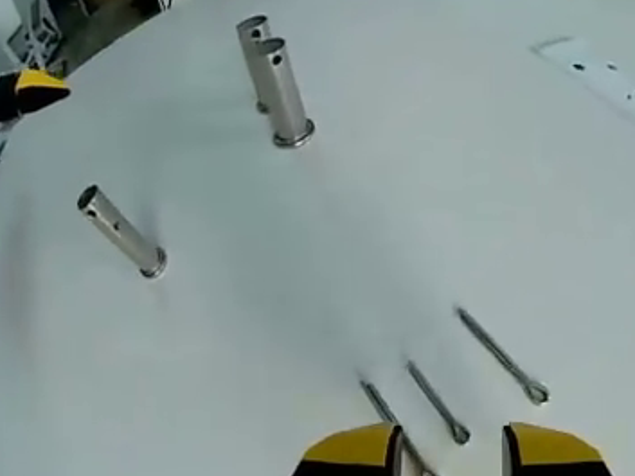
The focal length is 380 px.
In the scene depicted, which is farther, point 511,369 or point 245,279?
point 245,279

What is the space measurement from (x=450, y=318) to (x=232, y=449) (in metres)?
0.110

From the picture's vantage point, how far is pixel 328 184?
0.204 m

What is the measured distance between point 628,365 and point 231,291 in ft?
0.613

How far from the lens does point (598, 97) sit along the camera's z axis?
203 mm

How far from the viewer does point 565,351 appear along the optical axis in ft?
0.421

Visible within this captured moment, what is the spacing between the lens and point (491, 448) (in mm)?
118

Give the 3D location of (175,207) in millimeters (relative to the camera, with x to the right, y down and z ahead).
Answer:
(-88, -19, 223)

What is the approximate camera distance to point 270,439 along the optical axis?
14.1 centimetres

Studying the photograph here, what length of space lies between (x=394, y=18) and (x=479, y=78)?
0.389 feet

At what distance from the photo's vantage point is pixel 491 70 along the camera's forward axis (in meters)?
0.234

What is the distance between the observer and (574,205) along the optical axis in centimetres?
16.3

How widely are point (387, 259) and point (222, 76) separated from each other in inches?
8.82

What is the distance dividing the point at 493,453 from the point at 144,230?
0.218 meters

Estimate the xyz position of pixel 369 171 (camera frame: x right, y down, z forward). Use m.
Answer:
(0.027, -0.036, 0.202)

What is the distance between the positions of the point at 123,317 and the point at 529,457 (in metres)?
0.201

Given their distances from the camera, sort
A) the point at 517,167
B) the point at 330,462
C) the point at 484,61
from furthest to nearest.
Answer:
the point at 484,61, the point at 517,167, the point at 330,462

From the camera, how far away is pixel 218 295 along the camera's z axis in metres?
0.183

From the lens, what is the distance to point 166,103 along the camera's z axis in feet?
0.970

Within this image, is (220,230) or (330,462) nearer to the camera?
(330,462)

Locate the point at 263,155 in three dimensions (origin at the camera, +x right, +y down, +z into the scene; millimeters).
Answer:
(-34, -49, 227)

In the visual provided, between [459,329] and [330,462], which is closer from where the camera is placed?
[330,462]

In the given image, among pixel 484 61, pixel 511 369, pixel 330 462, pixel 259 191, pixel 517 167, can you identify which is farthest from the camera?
pixel 484 61
